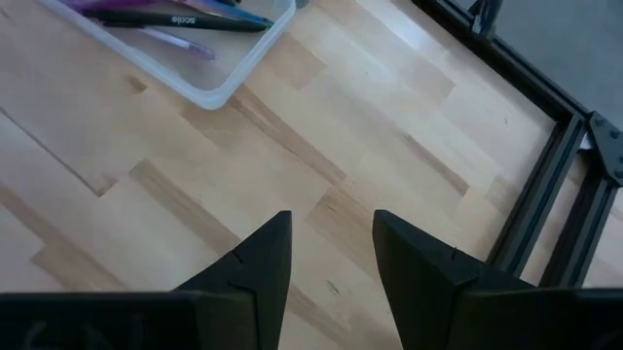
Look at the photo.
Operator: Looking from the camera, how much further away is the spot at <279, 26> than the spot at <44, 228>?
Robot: 8.6 cm
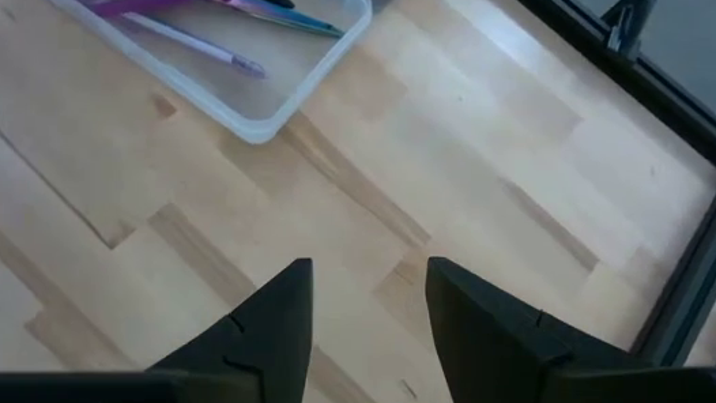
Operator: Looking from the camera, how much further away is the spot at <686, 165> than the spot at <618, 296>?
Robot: 5.1 cm
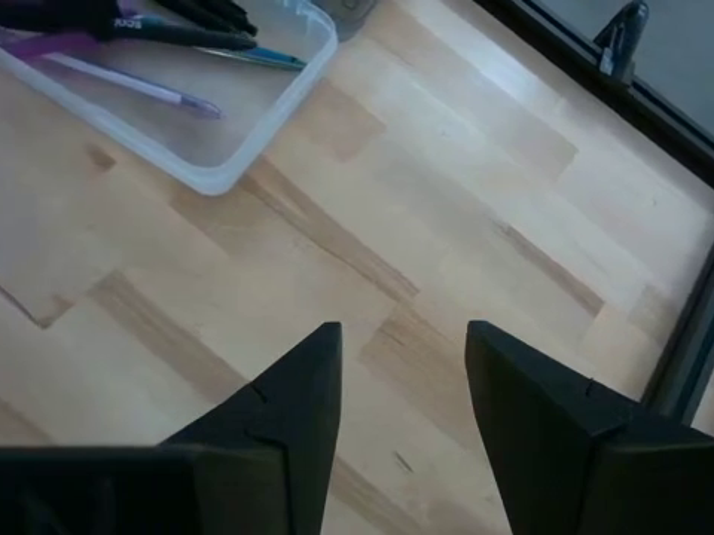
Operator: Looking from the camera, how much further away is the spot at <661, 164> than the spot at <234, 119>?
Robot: 5.7 cm
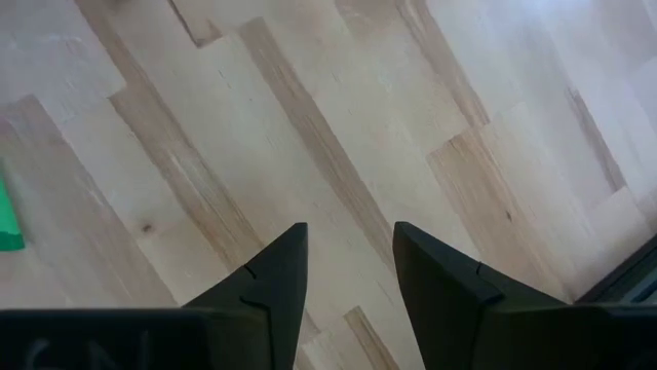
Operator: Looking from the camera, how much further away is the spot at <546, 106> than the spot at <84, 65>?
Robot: 5.5 cm
